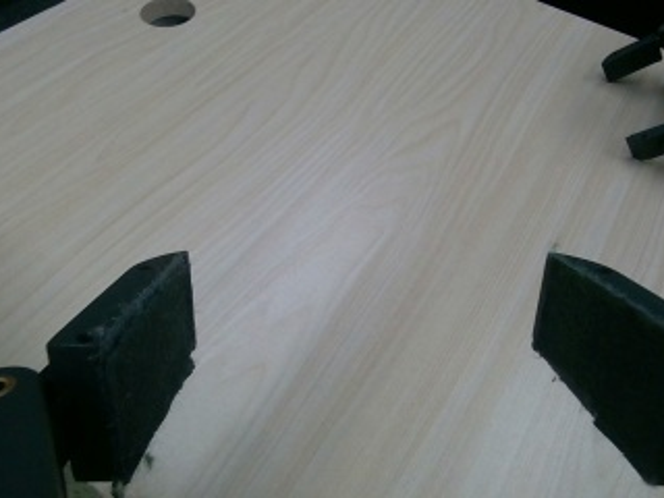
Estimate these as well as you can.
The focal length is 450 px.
Question: What's the 3D distance the spot at pixel (552, 218) to the spot at pixel (32, 266)? Tell me briefly.
Answer: Around 33.1 cm.

Question: How far does the spot at pixel (552, 218) lie from the point of view of this shot? Answer in a sentence.
Answer: The depth is 30.7 cm.

Question: Guess how far the spot at pixel (496, 355) is from the lens. Tell me briefly.
Answer: Approximately 25.2 cm.

Question: Identify the one closer to the camera: the spot at pixel (370, 135) or the spot at pixel (613, 339). Answer in a sentence.
Answer: It's the spot at pixel (613, 339).

